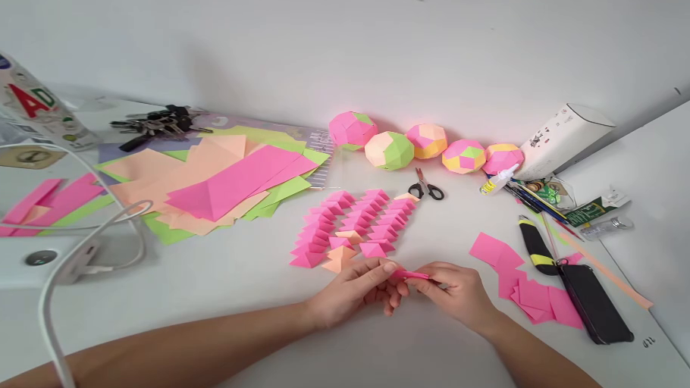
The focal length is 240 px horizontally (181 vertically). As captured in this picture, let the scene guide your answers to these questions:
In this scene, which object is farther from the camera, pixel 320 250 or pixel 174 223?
pixel 174 223

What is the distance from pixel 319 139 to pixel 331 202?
21.7 cm

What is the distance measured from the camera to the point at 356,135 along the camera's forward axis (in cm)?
47.3

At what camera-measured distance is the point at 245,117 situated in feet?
1.894

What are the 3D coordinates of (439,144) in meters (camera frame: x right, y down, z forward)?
(0.188, -0.131, 0.461)

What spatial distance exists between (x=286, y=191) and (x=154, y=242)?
179mm

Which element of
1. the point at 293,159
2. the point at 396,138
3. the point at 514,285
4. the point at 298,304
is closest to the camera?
the point at 298,304

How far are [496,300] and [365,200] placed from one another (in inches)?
11.46

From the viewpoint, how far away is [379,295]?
0.973 feet

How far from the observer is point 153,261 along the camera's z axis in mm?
354

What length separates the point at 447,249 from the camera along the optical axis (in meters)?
0.367

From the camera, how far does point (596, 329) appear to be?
0.851ft

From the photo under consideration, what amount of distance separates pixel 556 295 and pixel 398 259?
0.900ft

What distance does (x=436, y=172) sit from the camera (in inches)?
19.80

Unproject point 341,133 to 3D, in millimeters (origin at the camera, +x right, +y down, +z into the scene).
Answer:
(-1, -148, 479)

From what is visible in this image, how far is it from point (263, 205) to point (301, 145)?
19.0cm

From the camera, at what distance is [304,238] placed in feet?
1.184

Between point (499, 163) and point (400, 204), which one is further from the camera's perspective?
point (499, 163)

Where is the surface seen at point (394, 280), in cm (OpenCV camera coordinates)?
(6.2, 14.4, 28.8)

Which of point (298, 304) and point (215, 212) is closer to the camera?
point (298, 304)

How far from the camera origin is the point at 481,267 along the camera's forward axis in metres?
0.344

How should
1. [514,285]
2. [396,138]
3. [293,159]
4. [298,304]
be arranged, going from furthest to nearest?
[293,159], [396,138], [514,285], [298,304]

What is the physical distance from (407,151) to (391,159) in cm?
3.5
